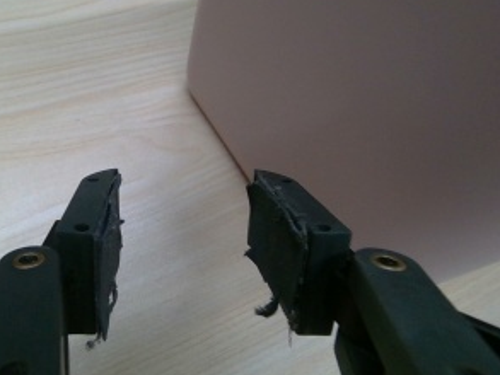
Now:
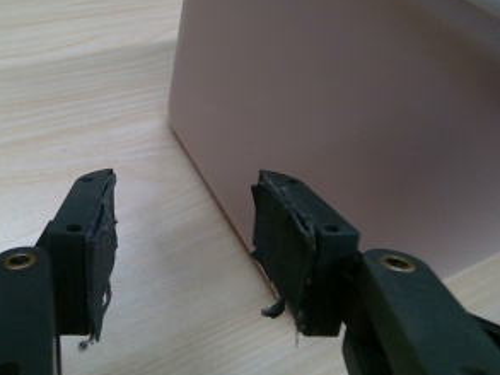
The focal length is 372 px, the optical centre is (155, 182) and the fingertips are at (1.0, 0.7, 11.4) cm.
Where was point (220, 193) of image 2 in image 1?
[245, 163]
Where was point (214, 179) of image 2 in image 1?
[238, 148]
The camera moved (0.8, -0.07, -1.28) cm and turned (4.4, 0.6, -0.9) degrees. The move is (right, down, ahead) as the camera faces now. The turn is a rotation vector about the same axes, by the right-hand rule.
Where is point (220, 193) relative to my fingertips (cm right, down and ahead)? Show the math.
Match in image 1: (245, 163)
Lens distortion: small
Without the rotation = (245, 163) rotated by (-4.4, -0.6, 0.9) degrees = (241, 193)
Disparity in x = 241 - 220 = 21 px
Pixels from centre = 241 - 155 = 86 px
Depth = (focal length * move right - pixels from centre * move ahead) / disparity = (372 * 0.8 - 86 * (-1.28)) / 21 = (297.6 - (-110.08)) / 21 = 407.68 / 21 = 19.4 cm
Right of the camera = (x - centre x) * depth / focal length = (220 - 155) * 19.4 / 372 = 3.4 cm
Down from the camera = (y - centre y) * depth / focal length = (193 - 182) * 19.4 / 372 = 0.6 cm
Offset = (right, down, depth) - fingertips = (3.4, 0.6, 19.4) - (1.0, 0.7, 11.4) = (2.4, -0.1, 8.0) cm
If I closed now, would that point be between the fingertips? no
